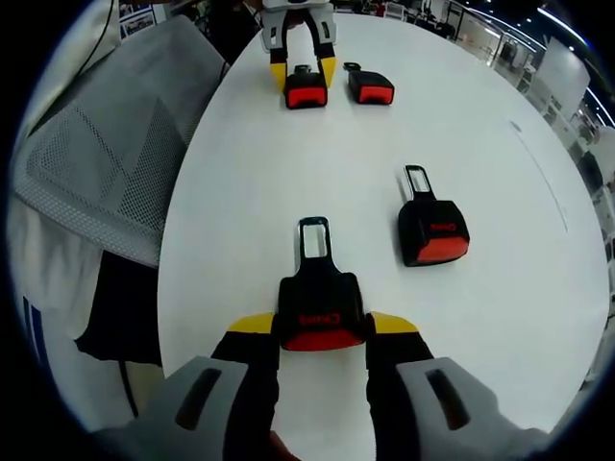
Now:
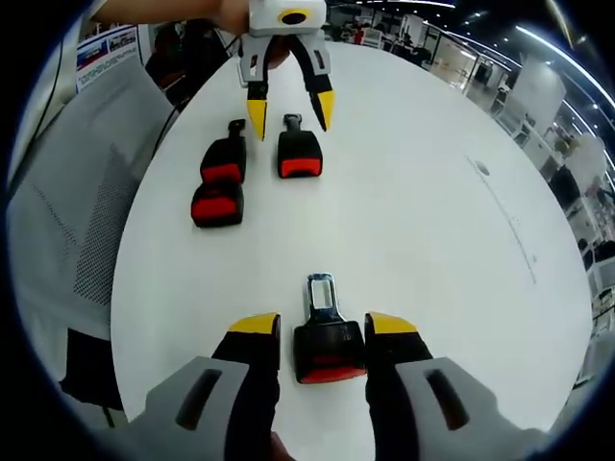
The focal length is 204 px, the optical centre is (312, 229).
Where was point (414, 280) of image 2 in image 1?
[478, 194]
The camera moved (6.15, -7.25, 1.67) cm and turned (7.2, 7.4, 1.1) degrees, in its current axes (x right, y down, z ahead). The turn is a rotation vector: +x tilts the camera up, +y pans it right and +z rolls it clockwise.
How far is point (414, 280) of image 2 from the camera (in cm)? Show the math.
In image 1: (478, 194)
Lens distortion: too large to triangulate
Depth by eye ≈ 18.5 cm
